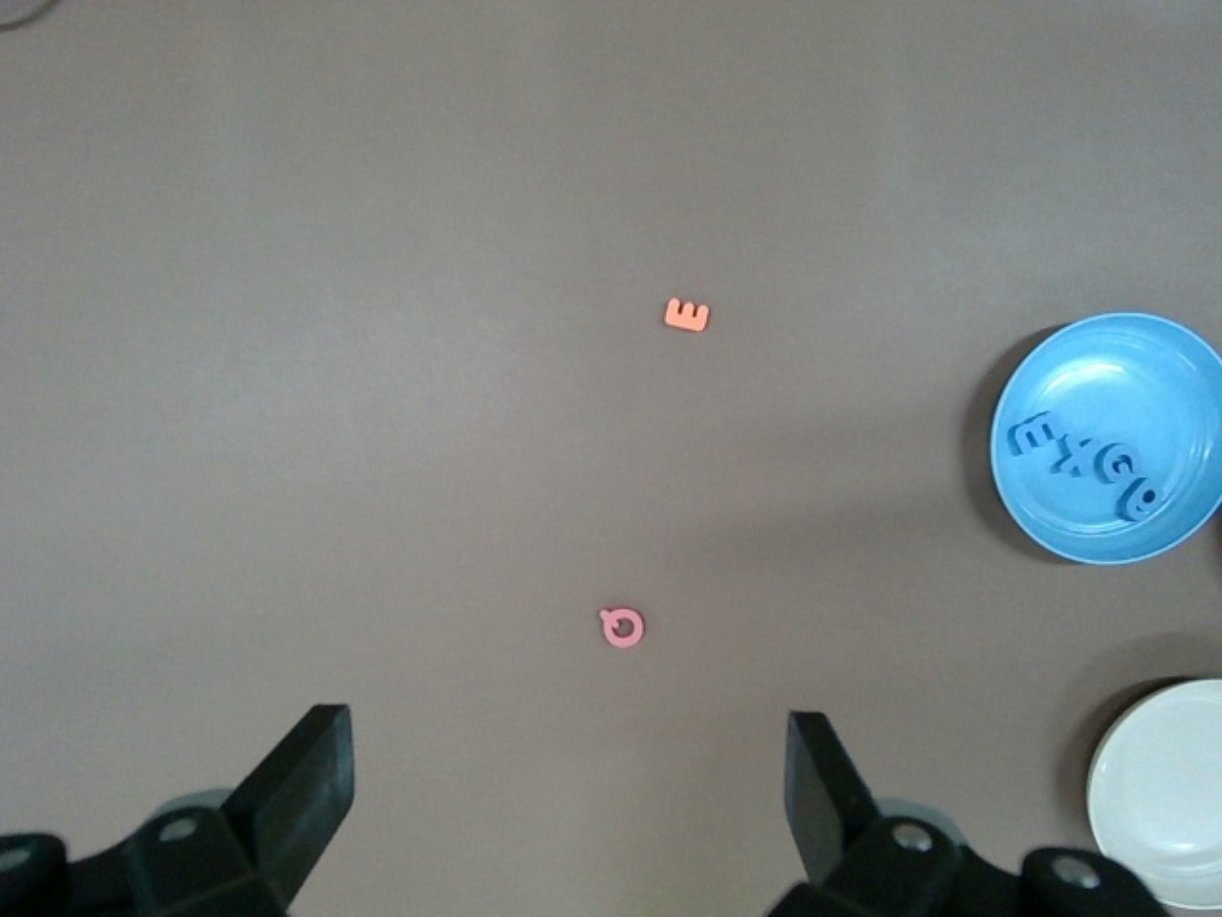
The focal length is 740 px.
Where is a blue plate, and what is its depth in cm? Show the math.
Location: (1110, 415)
Endpoints: (1106, 316), (1106, 562)
Apparent size = 562 - 316 = 246 px
Actual size: about 19.6 cm
Depth = focal length * actual size / apparent size = 740 * 19.6 / 246 = 59.0 cm
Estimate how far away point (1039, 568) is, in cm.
61.4
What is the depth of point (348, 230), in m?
0.585
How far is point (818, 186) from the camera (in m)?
0.582
